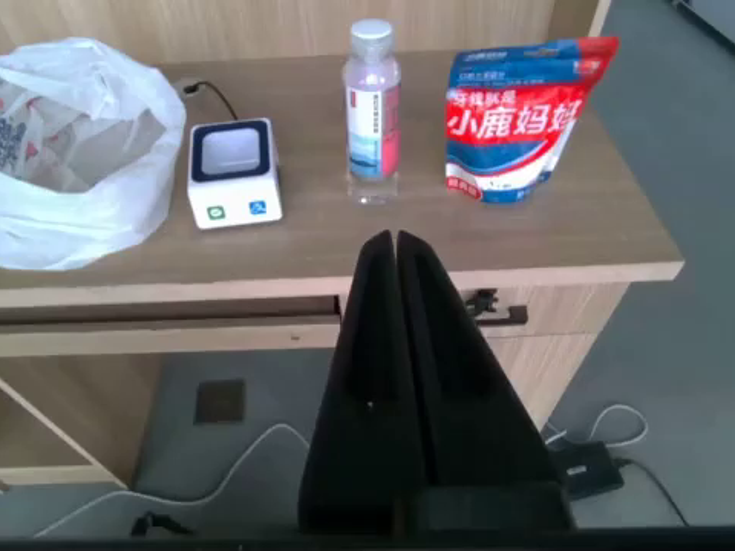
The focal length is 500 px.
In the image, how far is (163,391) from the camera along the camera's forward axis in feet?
3.881

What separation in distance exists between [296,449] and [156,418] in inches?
13.36

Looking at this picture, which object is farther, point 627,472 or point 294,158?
point 627,472

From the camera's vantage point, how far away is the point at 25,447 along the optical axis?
99.5 cm

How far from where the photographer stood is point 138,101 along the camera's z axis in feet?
2.162

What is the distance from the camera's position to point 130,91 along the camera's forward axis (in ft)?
2.123

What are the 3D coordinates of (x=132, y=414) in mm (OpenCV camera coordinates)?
(-525, 310, 1093)

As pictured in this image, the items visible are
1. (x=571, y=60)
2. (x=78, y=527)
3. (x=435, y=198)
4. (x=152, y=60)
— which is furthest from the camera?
(x=78, y=527)

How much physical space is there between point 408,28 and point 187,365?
35.97 inches

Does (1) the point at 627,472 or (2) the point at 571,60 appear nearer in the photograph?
(2) the point at 571,60

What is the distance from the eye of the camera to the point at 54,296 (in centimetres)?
51.3

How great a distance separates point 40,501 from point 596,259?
118.6cm

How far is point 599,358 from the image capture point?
1346 mm

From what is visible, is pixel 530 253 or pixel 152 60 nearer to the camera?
pixel 530 253

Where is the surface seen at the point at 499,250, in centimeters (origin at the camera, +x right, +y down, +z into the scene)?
(14.3, -2.7, 54.2)

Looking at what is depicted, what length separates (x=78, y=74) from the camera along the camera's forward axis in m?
0.626

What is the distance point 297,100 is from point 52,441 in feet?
2.823

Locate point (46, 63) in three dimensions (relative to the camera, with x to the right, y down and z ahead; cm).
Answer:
(-40.4, -26.8, 60.9)

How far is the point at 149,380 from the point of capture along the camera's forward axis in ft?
3.845

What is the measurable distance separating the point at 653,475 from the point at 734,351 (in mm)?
458

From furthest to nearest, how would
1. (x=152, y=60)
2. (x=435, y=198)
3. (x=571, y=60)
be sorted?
(x=152, y=60) > (x=435, y=198) > (x=571, y=60)

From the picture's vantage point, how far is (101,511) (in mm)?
1028

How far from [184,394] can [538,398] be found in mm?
804
